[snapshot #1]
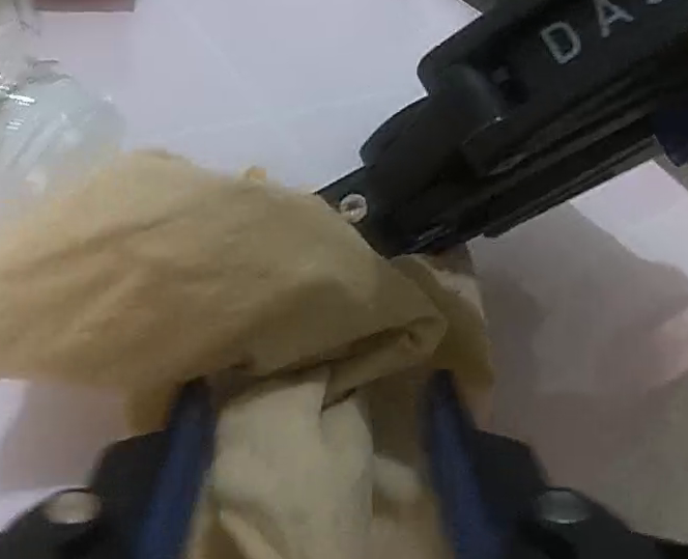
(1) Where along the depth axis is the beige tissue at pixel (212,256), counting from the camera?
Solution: About 9.5 cm.
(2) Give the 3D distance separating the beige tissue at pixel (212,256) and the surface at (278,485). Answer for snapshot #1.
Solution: About 3.9 cm.
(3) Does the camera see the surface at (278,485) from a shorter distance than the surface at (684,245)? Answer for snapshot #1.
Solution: Yes.
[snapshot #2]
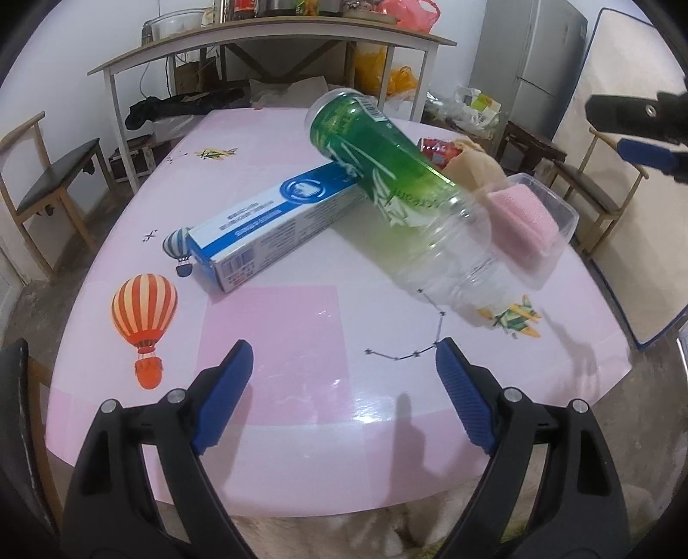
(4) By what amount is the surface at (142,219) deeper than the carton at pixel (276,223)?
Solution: About 3.9 cm.
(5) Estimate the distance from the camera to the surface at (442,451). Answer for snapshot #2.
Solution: About 11.9 cm.
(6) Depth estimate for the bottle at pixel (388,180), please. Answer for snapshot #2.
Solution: About 17.9 cm.
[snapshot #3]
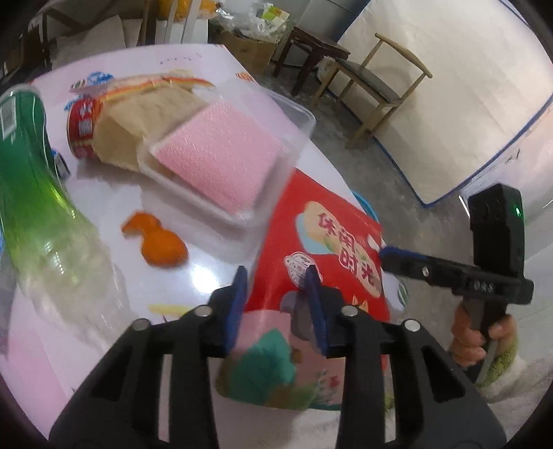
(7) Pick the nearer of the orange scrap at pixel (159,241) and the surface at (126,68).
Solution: The orange scrap at pixel (159,241).
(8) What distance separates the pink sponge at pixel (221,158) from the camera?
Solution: About 14.2 cm.
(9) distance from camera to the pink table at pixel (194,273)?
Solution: About 14.0 cm.
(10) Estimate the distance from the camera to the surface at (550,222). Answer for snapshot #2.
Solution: About 23.6 cm.
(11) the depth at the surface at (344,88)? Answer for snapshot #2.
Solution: About 19.5 cm.
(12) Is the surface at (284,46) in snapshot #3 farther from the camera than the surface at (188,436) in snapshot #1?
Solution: Yes.
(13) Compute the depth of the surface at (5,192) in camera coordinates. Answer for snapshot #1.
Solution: About 12.3 cm.
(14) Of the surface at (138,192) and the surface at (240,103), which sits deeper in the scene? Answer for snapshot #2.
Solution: The surface at (240,103).
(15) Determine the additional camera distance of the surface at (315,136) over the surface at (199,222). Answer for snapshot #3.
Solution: About 92.1 cm.
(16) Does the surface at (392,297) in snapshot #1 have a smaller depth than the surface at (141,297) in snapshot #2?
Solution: Yes.
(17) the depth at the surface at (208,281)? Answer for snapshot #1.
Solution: About 9.5 cm.
